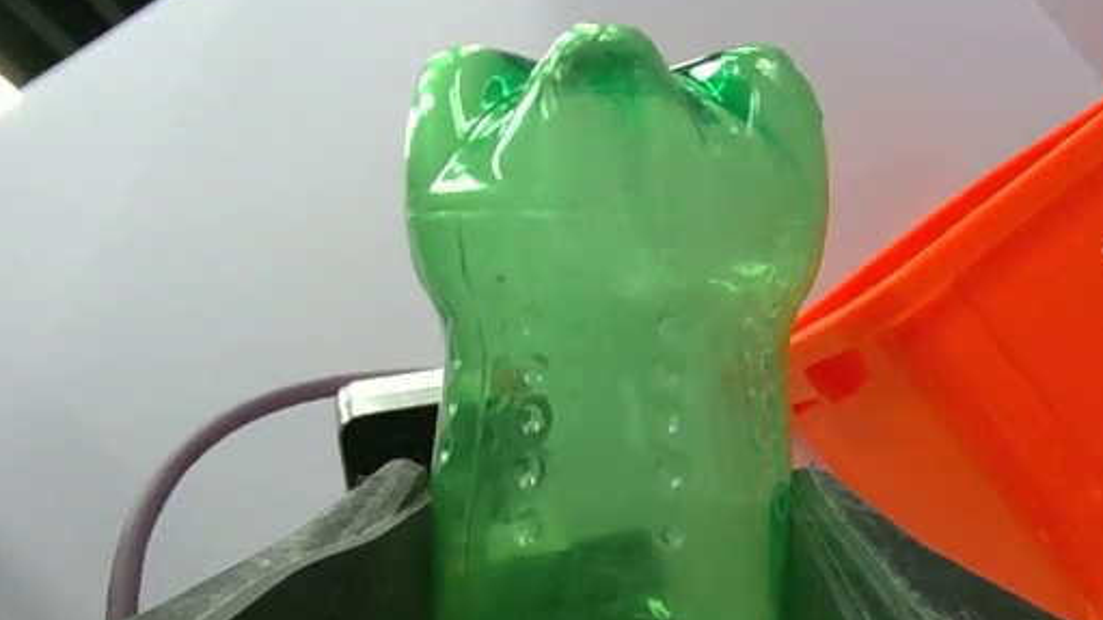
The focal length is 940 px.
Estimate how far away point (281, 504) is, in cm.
75.2
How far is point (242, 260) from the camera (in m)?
0.761
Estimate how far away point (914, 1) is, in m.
0.833
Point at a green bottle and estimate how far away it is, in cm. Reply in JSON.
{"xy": [611, 176], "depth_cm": 11.4}
